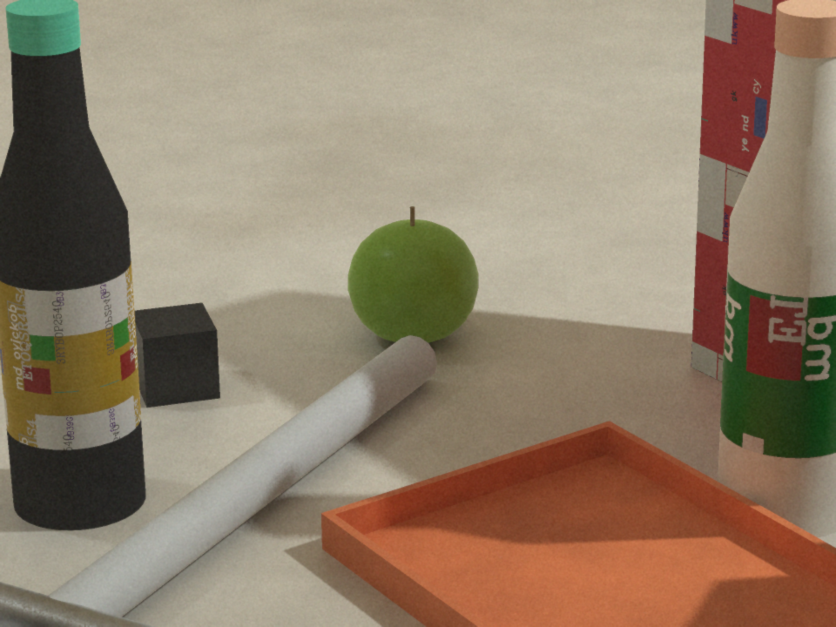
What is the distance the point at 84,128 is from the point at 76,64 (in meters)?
0.028

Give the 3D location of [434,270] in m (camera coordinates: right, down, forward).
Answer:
(0.009, -0.022, 1.148)

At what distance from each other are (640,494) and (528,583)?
3.83 inches

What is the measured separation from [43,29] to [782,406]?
0.349 metres

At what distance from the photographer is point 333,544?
0.970 meters

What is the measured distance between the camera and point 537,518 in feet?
3.270

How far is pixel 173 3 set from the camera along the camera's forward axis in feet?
5.991

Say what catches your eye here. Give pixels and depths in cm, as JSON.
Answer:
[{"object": "bottle", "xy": [64, 293], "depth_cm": 95.3}]

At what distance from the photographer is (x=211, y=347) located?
3.648 ft

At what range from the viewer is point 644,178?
55.94 inches

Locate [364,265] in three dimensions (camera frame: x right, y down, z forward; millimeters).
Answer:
(-28, -25, 1158)

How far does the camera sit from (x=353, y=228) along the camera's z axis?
1.344m

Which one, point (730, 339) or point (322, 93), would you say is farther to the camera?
point (322, 93)

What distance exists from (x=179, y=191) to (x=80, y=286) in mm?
459

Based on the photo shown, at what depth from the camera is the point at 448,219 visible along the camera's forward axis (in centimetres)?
135.6

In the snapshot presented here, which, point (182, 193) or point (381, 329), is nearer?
point (381, 329)

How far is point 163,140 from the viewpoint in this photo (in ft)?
4.926
